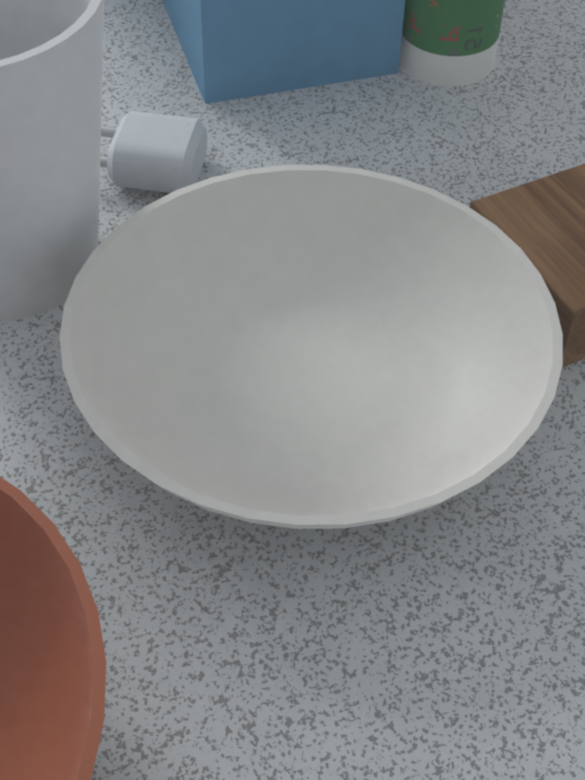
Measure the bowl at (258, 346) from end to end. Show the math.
Actual size ≈ 15.4 cm
Opposite edges: (60, 346), (561, 346)
Apparent size = 561 − 60 = 501 px
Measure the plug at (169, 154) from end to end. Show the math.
Actual size ≈ 3.8 cm
Opposite edges: (109, 147), (204, 158)
Apparent size = √((204 − 109)² + (158 − 147)²) = 96 px
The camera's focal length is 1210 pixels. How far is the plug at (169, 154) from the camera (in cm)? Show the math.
Depth = focal length × actual size ÷ apparent size = 1210 × 3.8 ÷ 96 = 47.9 cm
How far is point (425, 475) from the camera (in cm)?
36.8
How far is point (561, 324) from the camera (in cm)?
40.3
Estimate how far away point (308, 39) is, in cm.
50.4
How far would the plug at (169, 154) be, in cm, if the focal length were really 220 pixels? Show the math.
Depth = focal length × actual size ÷ apparent size = 220 × 3.8 ÷ 96 = 8.7 cm
